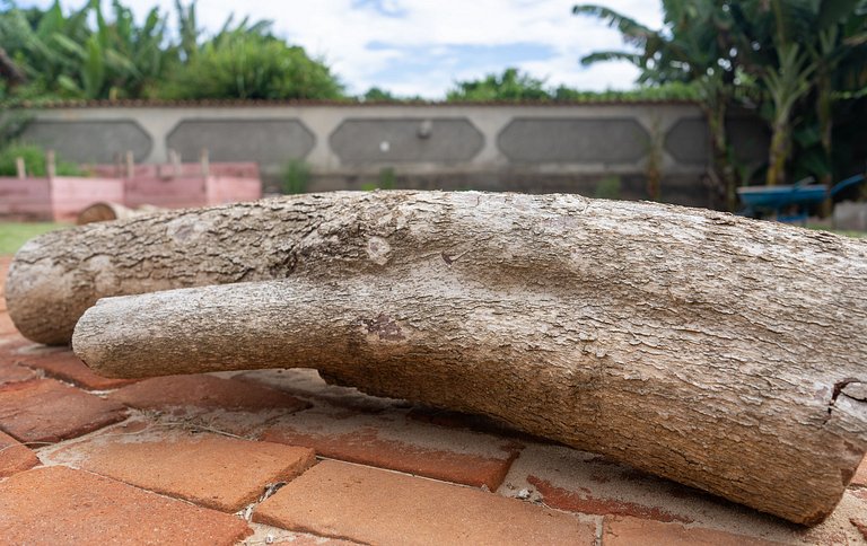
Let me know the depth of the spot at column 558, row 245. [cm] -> around 60.8 cm
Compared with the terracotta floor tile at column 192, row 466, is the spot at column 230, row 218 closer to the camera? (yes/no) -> no
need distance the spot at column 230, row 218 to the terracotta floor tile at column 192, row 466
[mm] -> around 229 mm
